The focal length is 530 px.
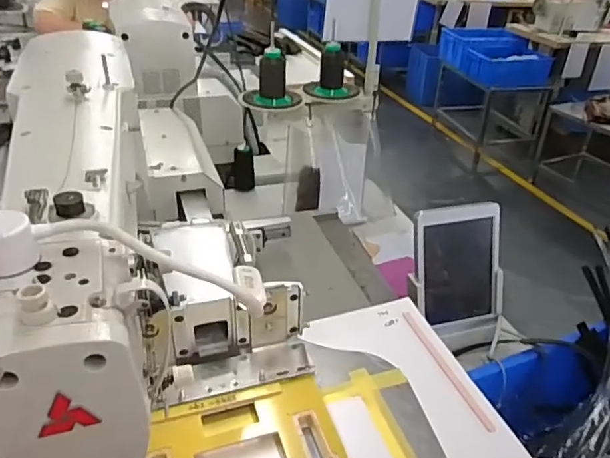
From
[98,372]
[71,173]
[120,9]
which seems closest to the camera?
[98,372]

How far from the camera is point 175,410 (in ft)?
1.839

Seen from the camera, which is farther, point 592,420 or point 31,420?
point 592,420

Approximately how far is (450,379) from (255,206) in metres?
0.785

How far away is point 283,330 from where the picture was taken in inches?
25.21

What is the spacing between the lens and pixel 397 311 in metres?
0.746

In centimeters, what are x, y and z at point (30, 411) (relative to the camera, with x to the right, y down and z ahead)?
(-17.5, 11.7, 34.3)

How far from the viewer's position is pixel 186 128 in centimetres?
107.8

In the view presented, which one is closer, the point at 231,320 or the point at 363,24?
the point at 231,320

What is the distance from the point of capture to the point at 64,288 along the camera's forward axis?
0.374m

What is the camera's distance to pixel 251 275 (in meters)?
0.540

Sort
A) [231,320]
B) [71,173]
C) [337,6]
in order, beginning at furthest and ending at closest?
1. [337,6]
2. [231,320]
3. [71,173]

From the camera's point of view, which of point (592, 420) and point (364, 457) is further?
point (592, 420)

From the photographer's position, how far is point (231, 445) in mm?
560

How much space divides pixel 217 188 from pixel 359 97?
1.246ft

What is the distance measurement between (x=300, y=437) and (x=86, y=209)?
314 mm

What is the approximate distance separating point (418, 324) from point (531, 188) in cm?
224.3

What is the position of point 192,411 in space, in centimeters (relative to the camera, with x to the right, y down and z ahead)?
(-12.0, 19.6, 56.3)

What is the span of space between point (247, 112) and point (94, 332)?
1.192 m

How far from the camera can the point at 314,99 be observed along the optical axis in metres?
1.079

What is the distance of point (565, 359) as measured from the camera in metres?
0.809

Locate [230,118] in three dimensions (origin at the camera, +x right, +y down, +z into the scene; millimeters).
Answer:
(-177, -265, 1297)

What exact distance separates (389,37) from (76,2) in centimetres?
135.0
